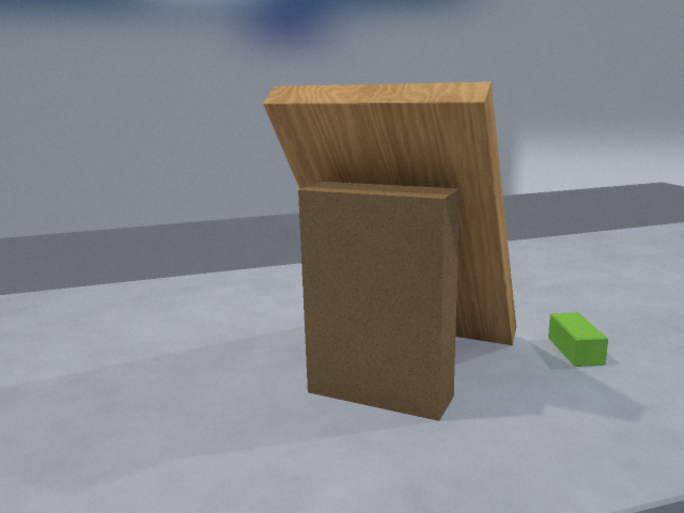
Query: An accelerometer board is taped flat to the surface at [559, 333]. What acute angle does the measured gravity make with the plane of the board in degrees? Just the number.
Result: 0
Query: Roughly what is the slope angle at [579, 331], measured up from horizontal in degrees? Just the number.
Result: 1
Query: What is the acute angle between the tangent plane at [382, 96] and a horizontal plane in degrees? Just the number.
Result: 34
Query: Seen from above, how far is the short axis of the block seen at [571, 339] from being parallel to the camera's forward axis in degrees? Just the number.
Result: 87
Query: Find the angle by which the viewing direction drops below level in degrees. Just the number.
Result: 16
